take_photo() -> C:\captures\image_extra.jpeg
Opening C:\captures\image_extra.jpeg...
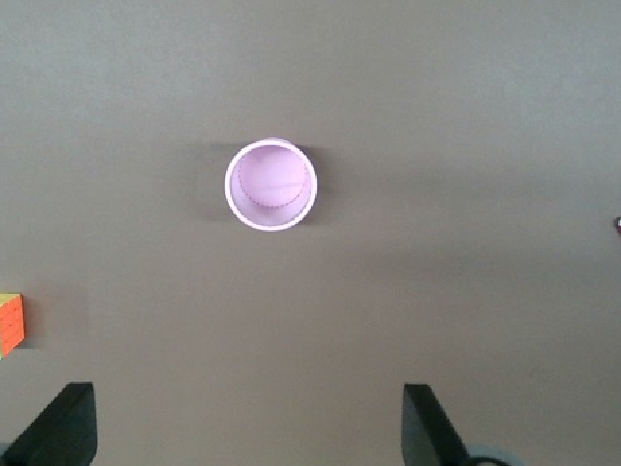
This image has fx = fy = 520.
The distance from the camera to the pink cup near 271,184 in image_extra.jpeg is 60.0 cm.
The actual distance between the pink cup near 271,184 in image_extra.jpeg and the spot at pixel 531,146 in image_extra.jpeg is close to 30.3 cm.
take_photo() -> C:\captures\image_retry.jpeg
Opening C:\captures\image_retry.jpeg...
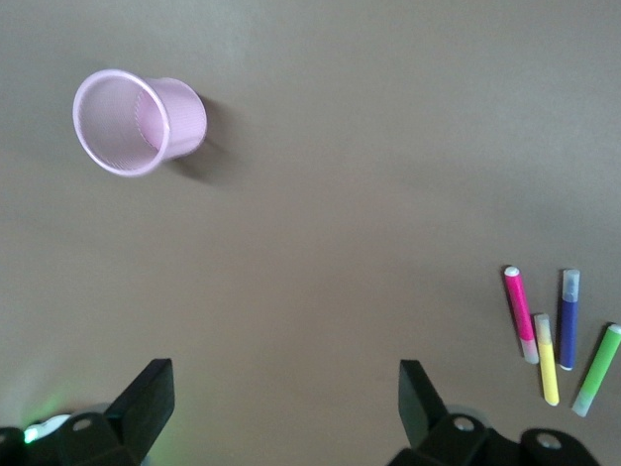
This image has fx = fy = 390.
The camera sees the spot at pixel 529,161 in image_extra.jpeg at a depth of 61.7 cm.
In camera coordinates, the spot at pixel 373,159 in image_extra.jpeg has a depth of 60.6 cm.
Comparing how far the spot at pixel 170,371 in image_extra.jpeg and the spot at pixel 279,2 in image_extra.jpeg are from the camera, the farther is the spot at pixel 170,371 in image_extra.jpeg.
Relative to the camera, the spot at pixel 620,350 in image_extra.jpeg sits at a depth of 67.8 cm.
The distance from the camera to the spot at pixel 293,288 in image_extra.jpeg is 63.6 cm.
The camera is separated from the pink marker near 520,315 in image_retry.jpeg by 44.5 cm.
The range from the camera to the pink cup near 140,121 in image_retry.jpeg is 42.8 cm.
